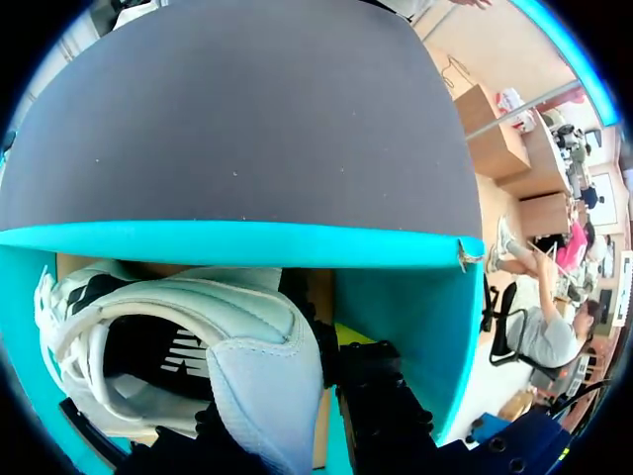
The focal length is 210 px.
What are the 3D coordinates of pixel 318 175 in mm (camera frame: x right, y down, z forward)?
(4, -61, 185)

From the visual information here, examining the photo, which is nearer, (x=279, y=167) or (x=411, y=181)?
(x=279, y=167)

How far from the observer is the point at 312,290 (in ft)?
0.56

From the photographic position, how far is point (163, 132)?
0.502ft

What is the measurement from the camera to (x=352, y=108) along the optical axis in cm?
20.0

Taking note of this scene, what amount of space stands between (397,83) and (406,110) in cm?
5.5

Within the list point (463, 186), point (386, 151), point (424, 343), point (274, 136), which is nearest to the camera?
point (424, 343)

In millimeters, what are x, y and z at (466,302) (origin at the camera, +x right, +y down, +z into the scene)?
(45, 18, 49)

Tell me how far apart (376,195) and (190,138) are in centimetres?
19.4

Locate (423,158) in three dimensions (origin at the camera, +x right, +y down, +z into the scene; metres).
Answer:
(0.133, -0.102, 0.216)

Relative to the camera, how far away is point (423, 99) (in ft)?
0.76

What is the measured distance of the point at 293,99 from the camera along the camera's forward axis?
18.5 cm

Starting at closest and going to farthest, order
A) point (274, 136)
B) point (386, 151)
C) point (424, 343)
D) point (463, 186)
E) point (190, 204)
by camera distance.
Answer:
point (424, 343), point (190, 204), point (274, 136), point (386, 151), point (463, 186)

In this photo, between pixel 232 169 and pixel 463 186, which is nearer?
pixel 232 169

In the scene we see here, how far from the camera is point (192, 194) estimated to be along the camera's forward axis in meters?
0.16

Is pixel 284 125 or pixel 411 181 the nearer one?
pixel 284 125

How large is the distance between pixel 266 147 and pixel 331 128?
71 millimetres

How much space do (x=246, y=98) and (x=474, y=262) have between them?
0.23 metres

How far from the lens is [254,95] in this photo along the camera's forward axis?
0.579 feet

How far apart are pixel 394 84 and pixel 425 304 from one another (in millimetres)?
300

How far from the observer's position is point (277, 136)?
7.05 inches

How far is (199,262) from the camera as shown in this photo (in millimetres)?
34

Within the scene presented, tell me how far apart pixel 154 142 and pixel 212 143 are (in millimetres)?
70
